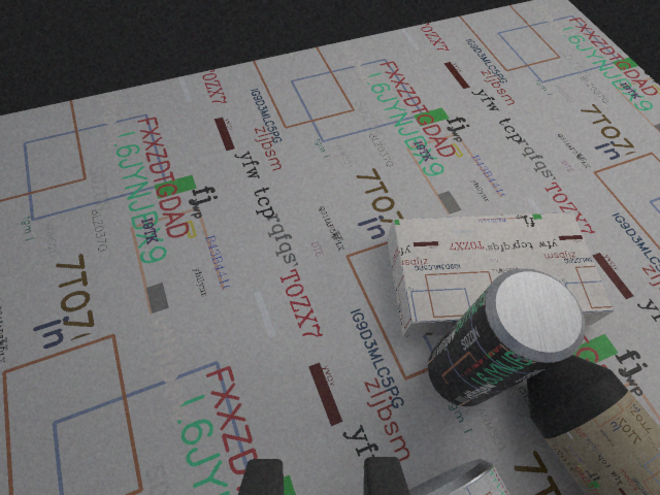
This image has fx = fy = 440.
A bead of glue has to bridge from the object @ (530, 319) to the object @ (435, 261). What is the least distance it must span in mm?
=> about 5 mm
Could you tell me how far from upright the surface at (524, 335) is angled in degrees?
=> about 90°
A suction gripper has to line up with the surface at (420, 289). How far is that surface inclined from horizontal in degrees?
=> about 0°
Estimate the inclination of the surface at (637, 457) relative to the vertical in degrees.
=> about 74°
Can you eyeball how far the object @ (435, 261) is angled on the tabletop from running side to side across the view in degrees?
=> about 5°
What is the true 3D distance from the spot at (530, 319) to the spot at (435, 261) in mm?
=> about 133 mm
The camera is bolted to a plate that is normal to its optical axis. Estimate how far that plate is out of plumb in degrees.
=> about 60°
